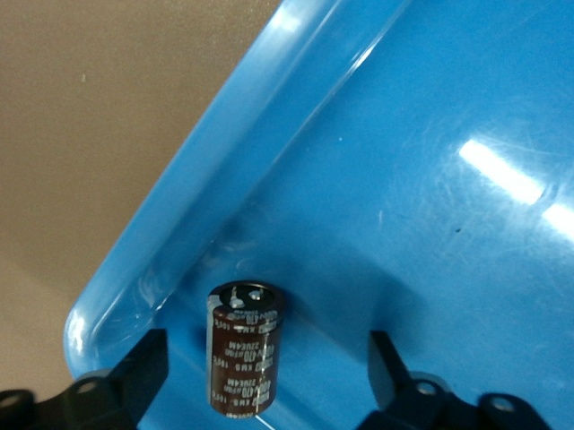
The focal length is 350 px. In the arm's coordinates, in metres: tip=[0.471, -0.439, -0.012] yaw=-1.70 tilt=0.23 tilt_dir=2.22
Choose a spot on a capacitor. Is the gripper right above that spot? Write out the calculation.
Capacitor: at (244, 308)
Where the gripper would land: (268, 350)
Error right in the picture ≈ -0.001 m
Error up in the picture ≈ 0.037 m
Picture right, in the arm's axes = (cos(yaw), sin(yaw)) = (cos(-1.70), sin(-1.70)) = (-0.129, -0.992)
Picture up, in the arm's axes = (-sin(yaw), cos(yaw)) = (0.992, -0.129)
Move = error right × picture right + error up × picture up = -0.001 × (-0.129, -0.992) + 0.037 × (0.992, -0.129) = (0.037, -0.004) m
New position = tip + move = (0.471, -0.439) + (0.037, -0.004) = (0.508, -0.443) m
Distance to move = √(0.037² + (-0.004)²) = 0.037 m
Lined up (within 0.02 m)? 0.037 ≥ 0.02, so no
